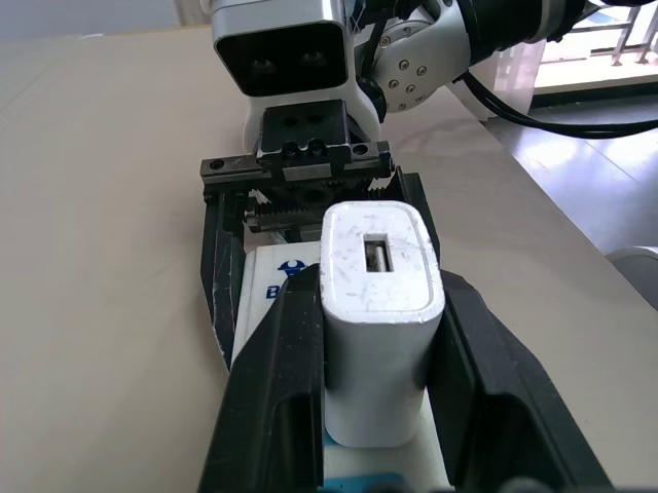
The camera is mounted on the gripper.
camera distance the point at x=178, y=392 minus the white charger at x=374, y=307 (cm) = 7.9
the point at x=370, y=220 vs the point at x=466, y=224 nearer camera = point at x=370, y=220
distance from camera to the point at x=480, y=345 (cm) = 6.8
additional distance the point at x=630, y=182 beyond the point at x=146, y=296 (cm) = 109.3
